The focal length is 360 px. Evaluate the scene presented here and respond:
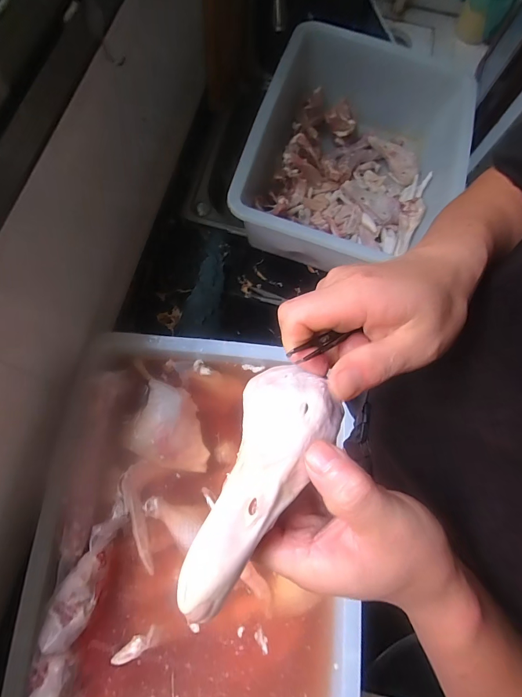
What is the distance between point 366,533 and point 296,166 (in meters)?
0.661

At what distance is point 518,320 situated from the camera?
0.242m

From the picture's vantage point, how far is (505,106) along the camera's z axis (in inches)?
40.70

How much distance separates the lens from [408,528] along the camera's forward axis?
0.561 ft

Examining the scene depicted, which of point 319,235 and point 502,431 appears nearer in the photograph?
point 502,431

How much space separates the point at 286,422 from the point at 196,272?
54.4 cm

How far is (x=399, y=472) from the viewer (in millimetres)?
301

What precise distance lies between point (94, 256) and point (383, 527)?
1.891 ft

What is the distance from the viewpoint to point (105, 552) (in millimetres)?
444

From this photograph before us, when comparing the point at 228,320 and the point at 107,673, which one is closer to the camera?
the point at 107,673

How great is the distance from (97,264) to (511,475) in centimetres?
59.5

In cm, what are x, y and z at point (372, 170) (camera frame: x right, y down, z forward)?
(22.4, -36.0, 72.6)

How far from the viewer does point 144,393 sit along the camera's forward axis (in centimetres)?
50.9

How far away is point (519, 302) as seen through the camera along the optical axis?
9.63 inches

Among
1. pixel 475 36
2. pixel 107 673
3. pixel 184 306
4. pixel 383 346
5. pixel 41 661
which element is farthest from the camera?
pixel 475 36

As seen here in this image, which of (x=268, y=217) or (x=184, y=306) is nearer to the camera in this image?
(x=268, y=217)

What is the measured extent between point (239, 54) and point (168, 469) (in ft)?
2.543

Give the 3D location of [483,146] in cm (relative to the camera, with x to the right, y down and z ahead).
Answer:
(71.6, -65.3, 116.4)

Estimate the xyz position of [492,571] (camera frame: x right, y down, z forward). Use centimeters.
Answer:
(14.3, 13.8, 23.0)

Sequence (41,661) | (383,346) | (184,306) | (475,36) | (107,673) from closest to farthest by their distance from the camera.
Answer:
(383,346) → (41,661) → (107,673) → (184,306) → (475,36)

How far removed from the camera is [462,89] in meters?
0.663

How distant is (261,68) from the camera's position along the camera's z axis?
763 millimetres

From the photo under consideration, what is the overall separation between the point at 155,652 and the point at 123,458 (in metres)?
0.224
